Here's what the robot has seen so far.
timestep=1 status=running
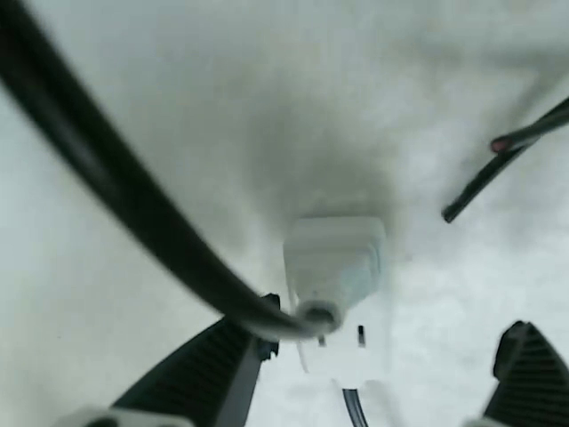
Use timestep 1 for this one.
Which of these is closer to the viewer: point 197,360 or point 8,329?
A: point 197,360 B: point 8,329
A
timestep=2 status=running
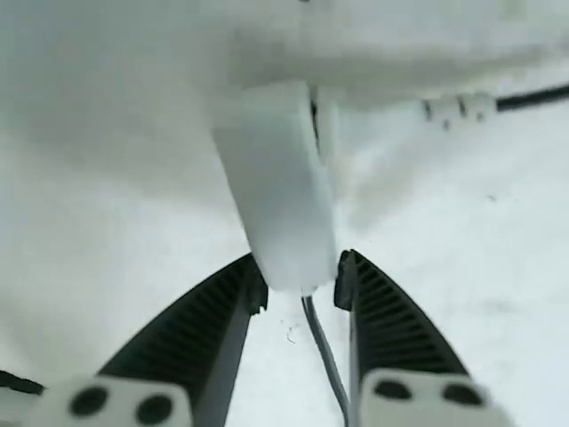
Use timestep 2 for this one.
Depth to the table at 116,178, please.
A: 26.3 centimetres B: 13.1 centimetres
B
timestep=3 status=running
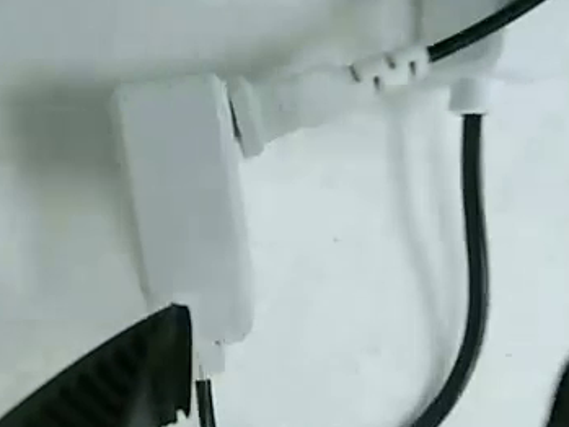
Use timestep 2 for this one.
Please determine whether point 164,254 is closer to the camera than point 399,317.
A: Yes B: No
B
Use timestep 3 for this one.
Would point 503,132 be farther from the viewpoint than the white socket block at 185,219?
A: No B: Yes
B
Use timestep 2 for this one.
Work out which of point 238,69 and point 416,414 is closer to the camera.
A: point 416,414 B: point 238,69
A
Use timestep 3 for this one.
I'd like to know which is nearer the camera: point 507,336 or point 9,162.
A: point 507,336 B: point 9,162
B
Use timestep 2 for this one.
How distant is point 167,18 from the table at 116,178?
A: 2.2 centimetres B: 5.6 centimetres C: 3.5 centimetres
B
